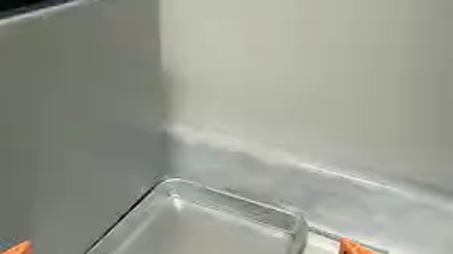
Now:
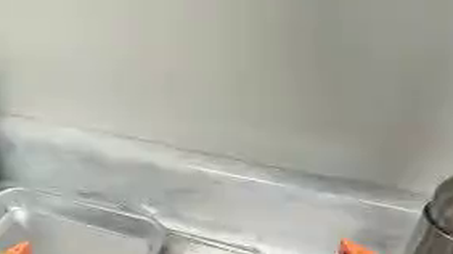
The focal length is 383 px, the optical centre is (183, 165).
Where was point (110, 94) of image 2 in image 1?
[272, 109]
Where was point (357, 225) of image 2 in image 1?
out of view
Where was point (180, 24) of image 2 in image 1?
[348, 59]
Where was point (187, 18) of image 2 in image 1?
[355, 54]
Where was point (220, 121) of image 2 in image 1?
[367, 137]
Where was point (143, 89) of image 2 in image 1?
[303, 107]
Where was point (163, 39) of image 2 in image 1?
[330, 69]
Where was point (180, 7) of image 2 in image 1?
[351, 45]
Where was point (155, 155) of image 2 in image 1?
[303, 161]
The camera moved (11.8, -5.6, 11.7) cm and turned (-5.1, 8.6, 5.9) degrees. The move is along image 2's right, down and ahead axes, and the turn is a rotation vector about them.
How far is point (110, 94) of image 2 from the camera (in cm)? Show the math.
In image 1: (272, 109)
Lens distortion: small
With the camera's turn undone = (272, 109) rotated by (5.1, -8.6, -5.9) degrees = (206, 69)
Shift in x = 206 - 110 = 96 px
Pixels from centre = 206 - 183 = 23 px
Depth = (focal length · move right - pixels from centre · move ahead) / shift = (383 · 11.8 - 23 · 11.7) / 96 = (4519.4 - 269.1) / 96 = 4250.3 / 96 = 44.3 cm
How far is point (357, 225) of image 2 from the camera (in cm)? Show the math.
In image 1: out of view, so can't triangulate
Depth ≈ 41.1 cm
